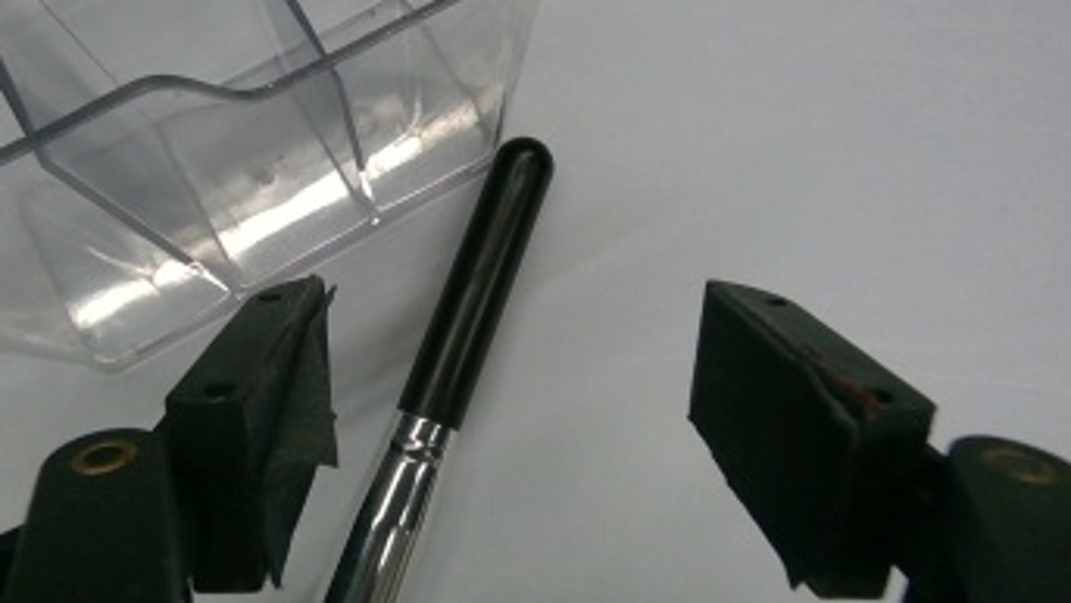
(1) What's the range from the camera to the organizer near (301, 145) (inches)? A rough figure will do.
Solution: 5 in.
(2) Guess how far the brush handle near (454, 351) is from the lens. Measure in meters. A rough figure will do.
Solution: 0.16 m.
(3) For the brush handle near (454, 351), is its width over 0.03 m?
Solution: No.
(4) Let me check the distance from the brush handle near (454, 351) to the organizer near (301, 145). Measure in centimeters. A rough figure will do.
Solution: 7 cm.
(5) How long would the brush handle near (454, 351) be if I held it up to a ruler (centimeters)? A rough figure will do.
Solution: 8 cm.
